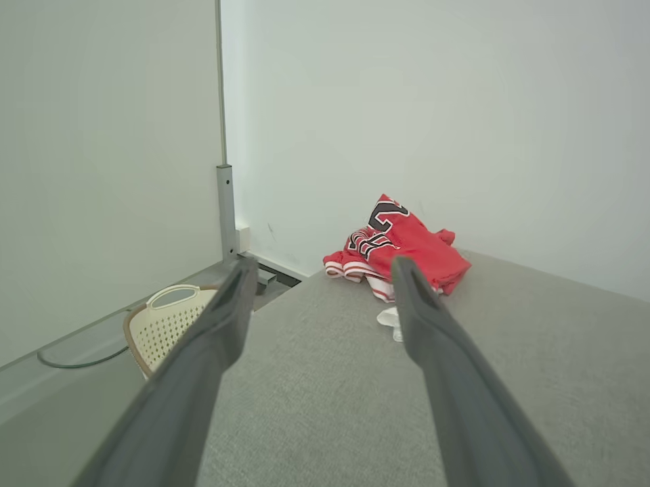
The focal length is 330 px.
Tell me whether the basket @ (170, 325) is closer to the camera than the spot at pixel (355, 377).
no

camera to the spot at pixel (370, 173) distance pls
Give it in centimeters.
Estimated at 80.4 cm.

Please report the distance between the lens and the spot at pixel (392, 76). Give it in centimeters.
About 72.5 cm.

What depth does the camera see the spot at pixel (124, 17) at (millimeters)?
Looks like 668 mm.

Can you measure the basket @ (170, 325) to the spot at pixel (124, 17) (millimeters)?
About 668 mm.

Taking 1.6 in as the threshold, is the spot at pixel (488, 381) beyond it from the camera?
yes

